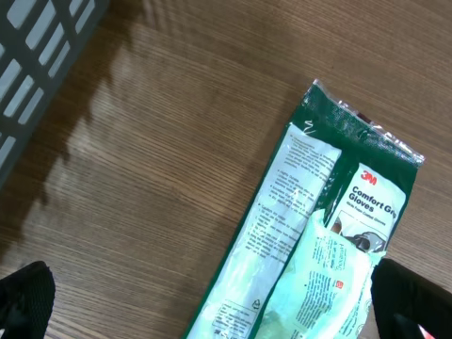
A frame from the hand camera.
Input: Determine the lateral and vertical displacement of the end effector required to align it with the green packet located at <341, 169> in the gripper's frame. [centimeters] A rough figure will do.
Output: 11 cm to the right / 4 cm down.
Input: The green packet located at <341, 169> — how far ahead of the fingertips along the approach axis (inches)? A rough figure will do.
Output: 7 in.
